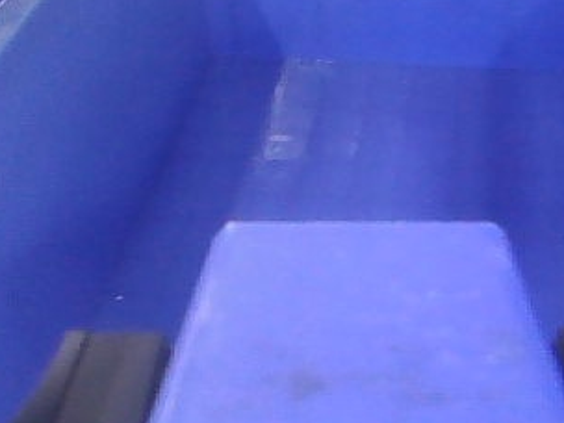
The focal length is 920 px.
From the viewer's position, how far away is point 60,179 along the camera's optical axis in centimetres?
45.6

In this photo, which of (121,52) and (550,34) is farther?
(550,34)

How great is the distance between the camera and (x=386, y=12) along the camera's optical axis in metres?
0.637

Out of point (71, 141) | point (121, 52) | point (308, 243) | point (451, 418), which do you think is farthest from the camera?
point (121, 52)

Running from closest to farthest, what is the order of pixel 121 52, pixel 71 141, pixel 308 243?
1. pixel 308 243
2. pixel 71 141
3. pixel 121 52

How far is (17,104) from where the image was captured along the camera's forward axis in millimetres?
414

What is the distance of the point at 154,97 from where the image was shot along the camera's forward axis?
57.4 centimetres

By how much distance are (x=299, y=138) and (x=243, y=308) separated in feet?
1.662

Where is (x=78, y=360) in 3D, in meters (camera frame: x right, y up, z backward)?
(-0.022, -0.016, -0.103)

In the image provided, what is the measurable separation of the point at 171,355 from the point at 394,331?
0.079 feet

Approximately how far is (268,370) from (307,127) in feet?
1.723

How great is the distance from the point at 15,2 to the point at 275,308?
1.202 feet

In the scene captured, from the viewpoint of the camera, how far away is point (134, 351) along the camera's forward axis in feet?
0.339

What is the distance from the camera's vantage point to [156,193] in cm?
57.3

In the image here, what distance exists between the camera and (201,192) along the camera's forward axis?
572 millimetres

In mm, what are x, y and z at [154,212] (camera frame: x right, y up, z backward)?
(-76, 0, -562)

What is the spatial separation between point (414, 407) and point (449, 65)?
0.586m

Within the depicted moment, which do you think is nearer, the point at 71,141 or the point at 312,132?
the point at 71,141

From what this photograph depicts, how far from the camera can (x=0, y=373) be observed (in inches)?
16.39

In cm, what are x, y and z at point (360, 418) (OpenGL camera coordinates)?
(0.7, -1.9, -8.5)

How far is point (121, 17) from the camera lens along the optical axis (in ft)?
1.698

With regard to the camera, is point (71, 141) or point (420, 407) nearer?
point (420, 407)

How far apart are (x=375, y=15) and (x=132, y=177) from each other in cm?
21.6
